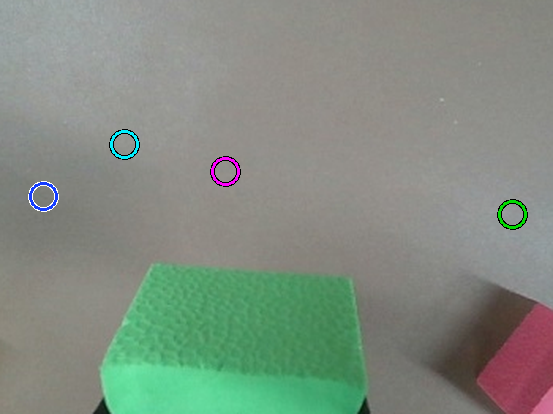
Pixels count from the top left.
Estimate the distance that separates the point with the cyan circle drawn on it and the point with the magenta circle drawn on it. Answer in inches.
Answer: 2.2
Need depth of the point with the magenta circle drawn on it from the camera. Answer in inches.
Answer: 13.2
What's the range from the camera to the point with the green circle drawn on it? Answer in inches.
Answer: 13.7
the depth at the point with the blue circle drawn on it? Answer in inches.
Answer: 13.1
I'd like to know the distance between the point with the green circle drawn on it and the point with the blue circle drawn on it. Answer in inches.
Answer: 10.3
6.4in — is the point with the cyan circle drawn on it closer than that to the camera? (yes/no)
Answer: no
